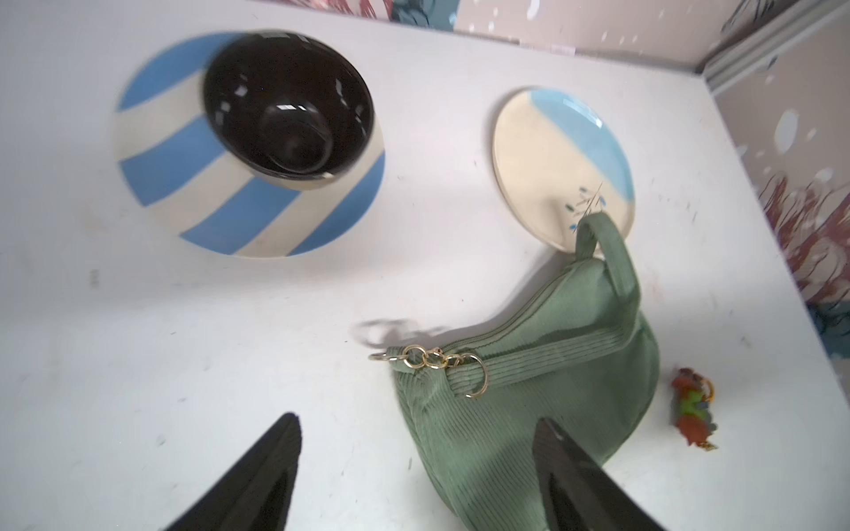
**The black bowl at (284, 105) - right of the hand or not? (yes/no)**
No

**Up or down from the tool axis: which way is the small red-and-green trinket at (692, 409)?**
Shift down.

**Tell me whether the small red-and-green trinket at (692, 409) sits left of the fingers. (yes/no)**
No

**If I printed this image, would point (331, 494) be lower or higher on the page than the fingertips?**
Point (331, 494) is lower in the image.

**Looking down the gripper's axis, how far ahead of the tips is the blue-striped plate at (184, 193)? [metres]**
About 0.159 m, forward only.

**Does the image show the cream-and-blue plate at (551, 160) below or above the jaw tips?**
The cream-and-blue plate at (551, 160) appears above the jaw tips in the image.

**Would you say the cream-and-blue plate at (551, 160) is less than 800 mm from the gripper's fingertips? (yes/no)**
Yes

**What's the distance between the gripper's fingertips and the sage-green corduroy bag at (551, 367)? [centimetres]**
My estimate: 21.7 cm.

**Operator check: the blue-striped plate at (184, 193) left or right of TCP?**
Left, as far as I can tell.

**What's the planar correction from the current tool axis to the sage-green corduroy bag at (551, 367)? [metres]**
Move the gripper 0.120 m right and 0.117 m down.

